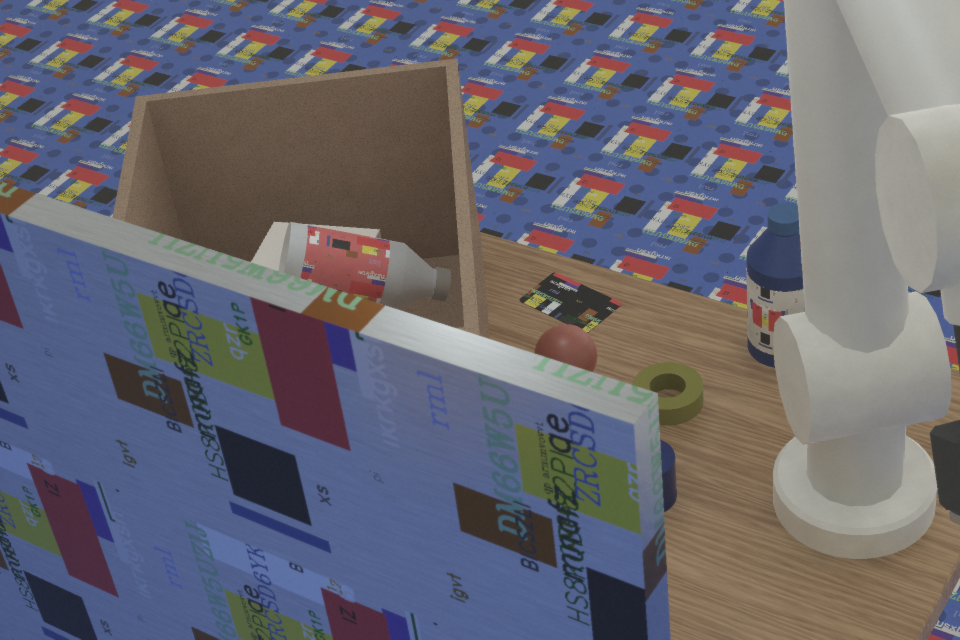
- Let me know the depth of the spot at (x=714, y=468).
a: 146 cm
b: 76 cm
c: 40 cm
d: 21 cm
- a: 146 cm
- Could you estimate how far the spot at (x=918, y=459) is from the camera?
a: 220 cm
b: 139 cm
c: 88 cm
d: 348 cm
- b: 139 cm
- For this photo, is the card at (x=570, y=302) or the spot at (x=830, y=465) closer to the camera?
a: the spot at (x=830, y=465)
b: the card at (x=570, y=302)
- a: the spot at (x=830, y=465)
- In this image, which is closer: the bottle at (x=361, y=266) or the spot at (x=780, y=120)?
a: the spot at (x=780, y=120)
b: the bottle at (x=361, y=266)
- b: the bottle at (x=361, y=266)
